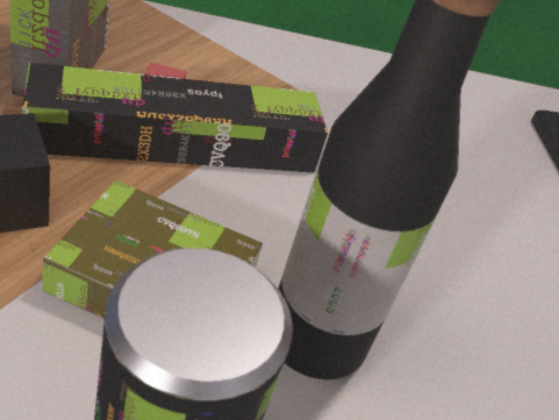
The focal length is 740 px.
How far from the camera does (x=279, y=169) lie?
51.7 centimetres

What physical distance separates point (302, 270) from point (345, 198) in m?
0.057

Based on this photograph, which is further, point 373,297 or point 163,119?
point 163,119

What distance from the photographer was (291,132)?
49.5 cm

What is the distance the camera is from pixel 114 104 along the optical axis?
470 mm

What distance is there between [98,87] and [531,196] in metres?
0.331

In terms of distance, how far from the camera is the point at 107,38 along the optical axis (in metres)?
0.590

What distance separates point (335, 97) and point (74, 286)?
29.5cm

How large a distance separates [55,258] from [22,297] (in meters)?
0.032

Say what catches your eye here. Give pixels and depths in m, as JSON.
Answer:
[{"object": "bottle", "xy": [388, 166], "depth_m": 0.303}, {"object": "box", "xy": [173, 119], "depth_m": 0.473}]

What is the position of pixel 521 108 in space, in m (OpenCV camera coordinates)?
(0.219, -0.092, 0.659)

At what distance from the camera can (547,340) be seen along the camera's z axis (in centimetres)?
45.7

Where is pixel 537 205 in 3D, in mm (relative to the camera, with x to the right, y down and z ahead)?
(198, -4, 557)

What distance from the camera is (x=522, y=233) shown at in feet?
1.733

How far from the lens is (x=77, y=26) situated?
19.25 inches

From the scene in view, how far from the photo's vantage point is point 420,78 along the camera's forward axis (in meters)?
0.287
